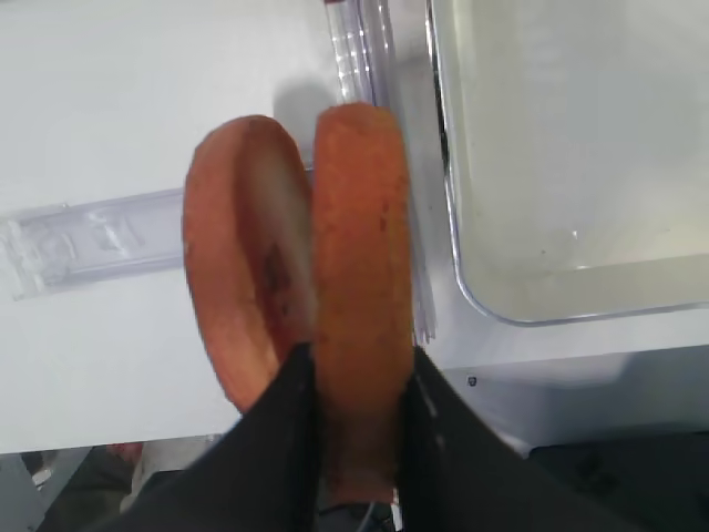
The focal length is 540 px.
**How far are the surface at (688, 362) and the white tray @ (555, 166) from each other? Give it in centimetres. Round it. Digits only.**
36

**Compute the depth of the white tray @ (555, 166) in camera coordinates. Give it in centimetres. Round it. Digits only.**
21

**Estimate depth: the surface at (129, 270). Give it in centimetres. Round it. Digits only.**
25

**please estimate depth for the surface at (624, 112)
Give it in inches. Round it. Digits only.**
8

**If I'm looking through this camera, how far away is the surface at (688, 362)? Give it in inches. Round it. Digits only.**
19

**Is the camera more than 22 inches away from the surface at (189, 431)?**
No.

